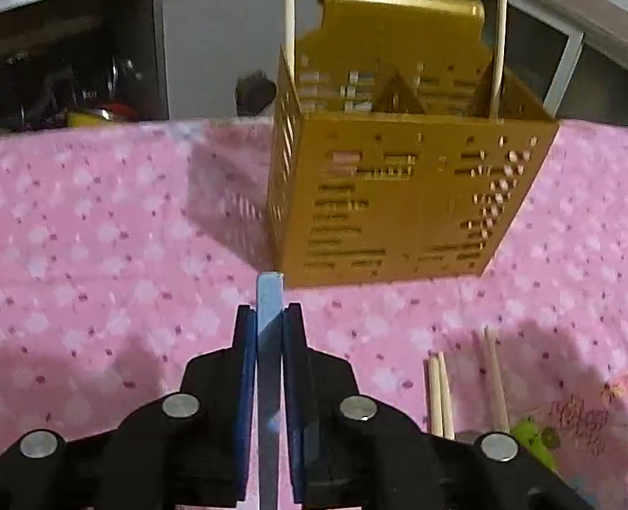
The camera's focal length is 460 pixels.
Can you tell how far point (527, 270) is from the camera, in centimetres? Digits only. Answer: 32.3
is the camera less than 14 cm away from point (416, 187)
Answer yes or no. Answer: no
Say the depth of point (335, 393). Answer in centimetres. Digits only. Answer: 8.3
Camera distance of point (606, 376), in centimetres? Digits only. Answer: 26.9
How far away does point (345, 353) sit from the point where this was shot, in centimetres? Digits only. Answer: 26.3
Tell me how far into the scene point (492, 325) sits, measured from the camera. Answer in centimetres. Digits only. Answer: 28.8
